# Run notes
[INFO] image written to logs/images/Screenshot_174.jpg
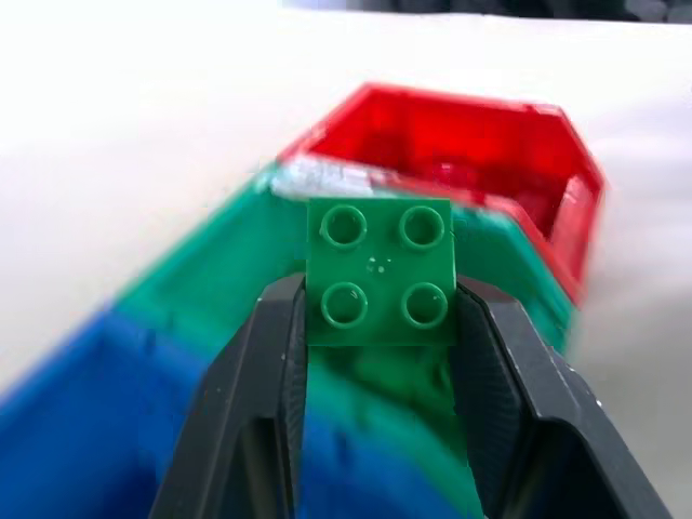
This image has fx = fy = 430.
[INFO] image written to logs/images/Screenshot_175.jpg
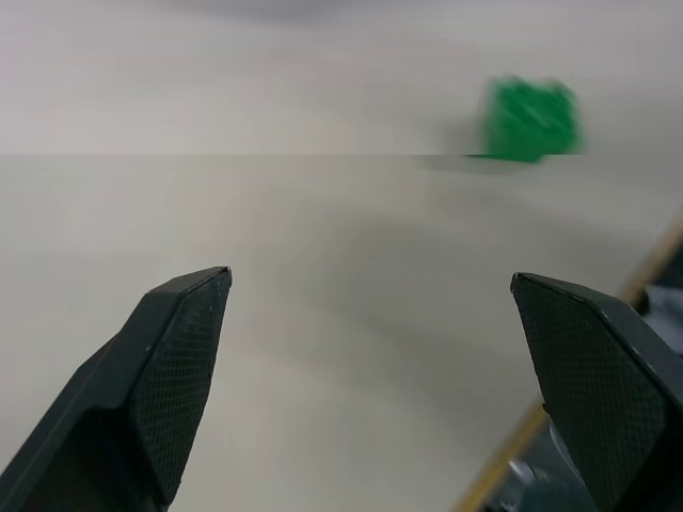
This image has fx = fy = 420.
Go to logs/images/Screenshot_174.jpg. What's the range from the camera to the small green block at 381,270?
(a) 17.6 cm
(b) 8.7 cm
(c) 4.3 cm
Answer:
b
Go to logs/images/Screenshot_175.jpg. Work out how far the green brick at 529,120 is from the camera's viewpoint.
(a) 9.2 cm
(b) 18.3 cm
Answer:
b
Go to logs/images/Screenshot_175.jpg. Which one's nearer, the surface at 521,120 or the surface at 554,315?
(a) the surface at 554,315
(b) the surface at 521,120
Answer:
a
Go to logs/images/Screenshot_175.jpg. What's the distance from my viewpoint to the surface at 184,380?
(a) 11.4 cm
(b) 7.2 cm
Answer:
b
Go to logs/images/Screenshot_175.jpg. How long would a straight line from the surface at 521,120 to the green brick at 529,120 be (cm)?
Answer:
0.4 cm.
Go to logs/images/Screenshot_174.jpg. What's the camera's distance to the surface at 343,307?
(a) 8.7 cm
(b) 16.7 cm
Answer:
a
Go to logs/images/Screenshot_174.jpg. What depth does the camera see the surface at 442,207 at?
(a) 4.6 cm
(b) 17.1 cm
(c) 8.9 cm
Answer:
c
